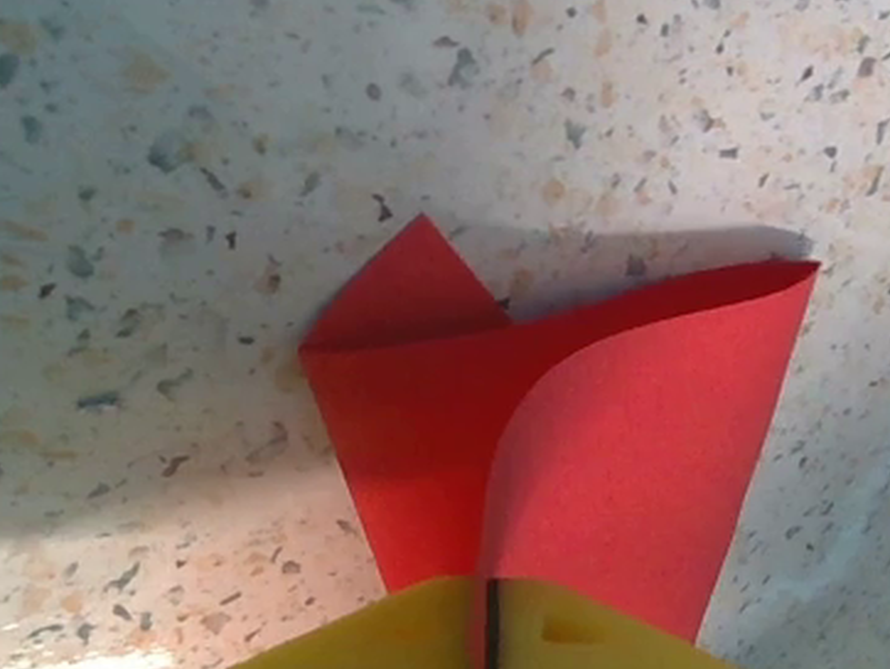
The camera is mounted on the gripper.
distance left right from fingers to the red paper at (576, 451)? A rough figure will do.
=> 1 cm right
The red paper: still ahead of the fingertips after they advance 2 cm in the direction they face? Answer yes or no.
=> yes
